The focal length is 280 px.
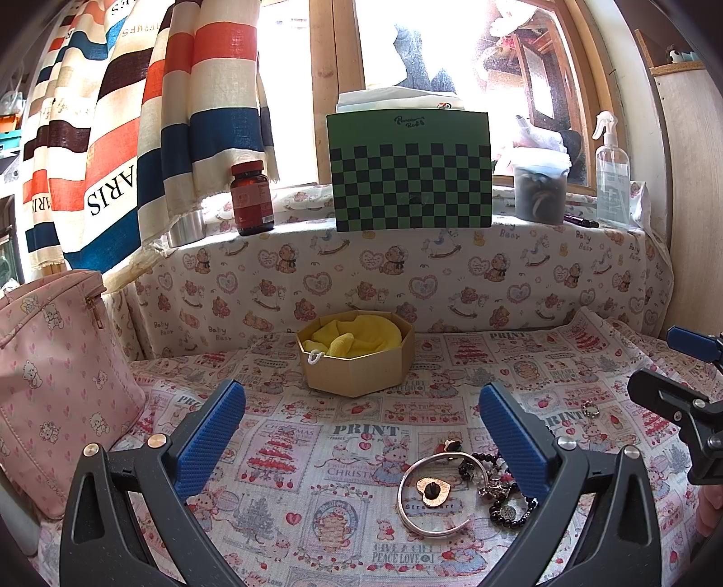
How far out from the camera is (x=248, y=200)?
1.091ft

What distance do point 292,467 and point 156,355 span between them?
1.253ft

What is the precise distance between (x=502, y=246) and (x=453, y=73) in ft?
2.286

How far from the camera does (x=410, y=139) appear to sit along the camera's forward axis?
24.7 centimetres

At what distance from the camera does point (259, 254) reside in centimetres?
34.1

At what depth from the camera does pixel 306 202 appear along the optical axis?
41.4 cm

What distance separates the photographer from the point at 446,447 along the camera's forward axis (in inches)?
7.34

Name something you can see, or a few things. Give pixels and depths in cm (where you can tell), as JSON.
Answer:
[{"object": "green checkered box", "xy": [409, 174], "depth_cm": 26.4}, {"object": "spray bottle", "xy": [612, 176]}, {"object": "dark tub", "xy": [540, 190], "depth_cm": 29.5}, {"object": "pink bag", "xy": [50, 375]}, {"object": "striped curtain", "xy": [149, 118]}, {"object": "black bead bracelet", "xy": [511, 501]}]

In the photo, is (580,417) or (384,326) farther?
(384,326)

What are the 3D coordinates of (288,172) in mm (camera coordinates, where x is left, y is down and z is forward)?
(134, -242, 466)

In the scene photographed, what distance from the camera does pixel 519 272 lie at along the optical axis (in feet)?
1.041

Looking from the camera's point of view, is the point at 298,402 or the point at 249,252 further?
the point at 249,252

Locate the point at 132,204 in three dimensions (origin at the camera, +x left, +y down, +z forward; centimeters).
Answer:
(37.0, -15.8, 31.8)

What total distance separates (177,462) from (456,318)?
35.1cm

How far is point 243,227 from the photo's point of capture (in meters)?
0.350

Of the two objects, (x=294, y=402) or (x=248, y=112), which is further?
(x=248, y=112)

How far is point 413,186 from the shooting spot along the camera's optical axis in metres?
0.269

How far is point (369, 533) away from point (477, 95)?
3.318 feet
